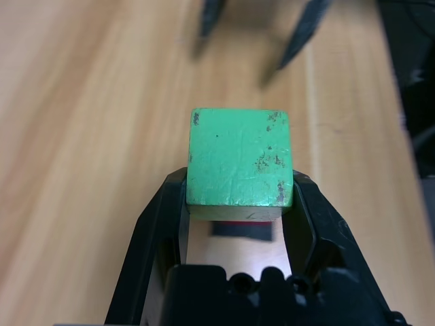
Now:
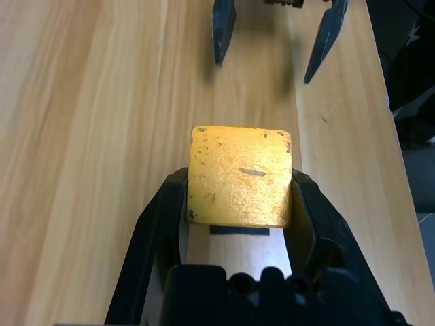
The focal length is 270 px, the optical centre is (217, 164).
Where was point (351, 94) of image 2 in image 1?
[364, 109]
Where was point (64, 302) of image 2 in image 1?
[38, 296]
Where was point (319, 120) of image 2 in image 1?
[332, 130]
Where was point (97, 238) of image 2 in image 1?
[86, 229]
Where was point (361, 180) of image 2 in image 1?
[373, 194]
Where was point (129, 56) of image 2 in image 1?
[143, 50]
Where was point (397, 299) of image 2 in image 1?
hidden
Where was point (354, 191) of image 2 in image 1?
[366, 205]
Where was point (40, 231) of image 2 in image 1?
[24, 215]
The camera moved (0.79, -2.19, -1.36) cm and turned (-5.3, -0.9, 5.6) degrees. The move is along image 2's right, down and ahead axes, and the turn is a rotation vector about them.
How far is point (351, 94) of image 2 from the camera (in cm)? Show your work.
In image 1: (364, 109)
Lens distortion: small
Without the rotation = (364, 109) rotated by (5.3, 0.9, -5.6) degrees = (366, 67)
Disparity in y = 67 - 94 = -27 px
Pixels from centre = 67 - 164 = -97 px
Depth = (focal length * move down - pixels from centre * move ahead) / disparity = (270 * (-2.19) - (-97) * (-1.36)) / (-27) = (-591.3 - 131.92) / (-27) = -723.22 / (-27) = 26.8 cm
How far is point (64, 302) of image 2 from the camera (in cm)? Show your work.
In image 1: (38, 296)
Lens distortion: small
Without the rotation = (38, 296) rotated by (5.3, 0.9, -5.6) degrees = (63, 281)
Disparity in y = 281 - 302 = -21 px
Pixels from centre = 281 - 164 = 117 px
Depth = (focal length * move down - pixels from centre * move ahead) / disparity = (270 * (-2.19) - 117 * (-1.36)) / (-21) = (-591.3 - (-159.12)) / (-21) = -432.18 / (-21) = 20.6 cm
